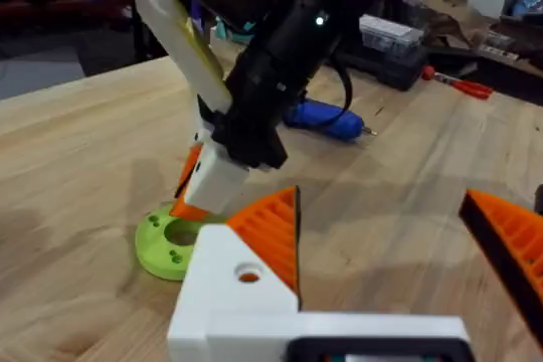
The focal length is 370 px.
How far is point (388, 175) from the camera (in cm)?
51.5
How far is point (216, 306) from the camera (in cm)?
12.6
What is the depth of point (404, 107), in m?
0.716
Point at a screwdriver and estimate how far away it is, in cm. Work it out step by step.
Position in the image: (312, 114)
Edges: (327, 135), (335, 106)
Size in the image = √((335 - 327)² + (135 - 106)²) = 30 px
Real size ≈ 4.5 cm
Depth = focal length · real size / size in the image = 370 · 4.5 / 30 = 55.5 cm
